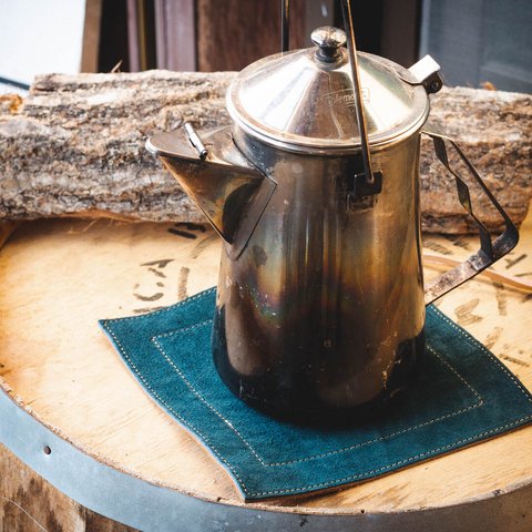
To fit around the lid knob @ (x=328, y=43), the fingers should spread 2.5 cm.
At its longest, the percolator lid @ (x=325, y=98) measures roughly 13.7 cm.
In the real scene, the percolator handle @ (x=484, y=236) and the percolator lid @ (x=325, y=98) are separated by 20.7 cm, point to point.
